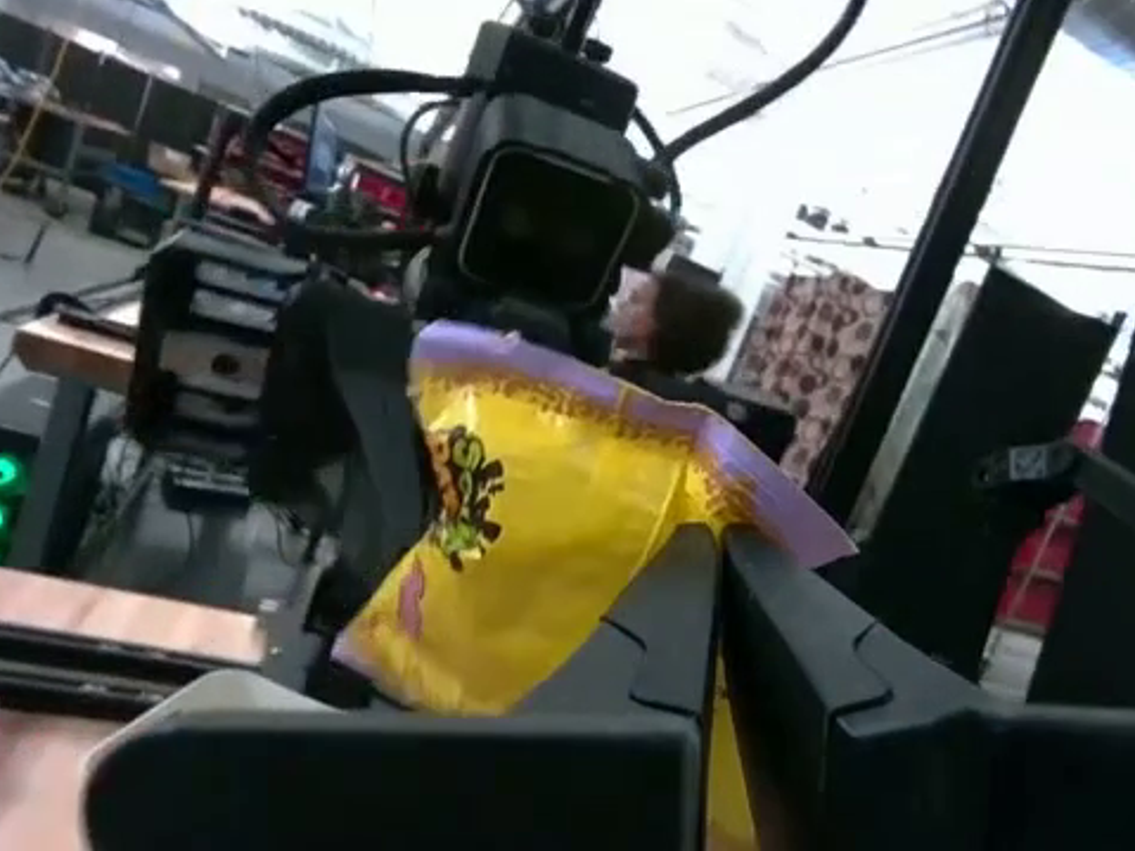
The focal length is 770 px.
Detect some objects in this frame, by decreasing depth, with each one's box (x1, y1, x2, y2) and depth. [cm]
1. black curtain: [137, 81, 216, 154], 462.3 cm
2. black curtain: [62, 50, 147, 128], 455.9 cm
3. black curtain: [827, 268, 1114, 678], 223.3 cm

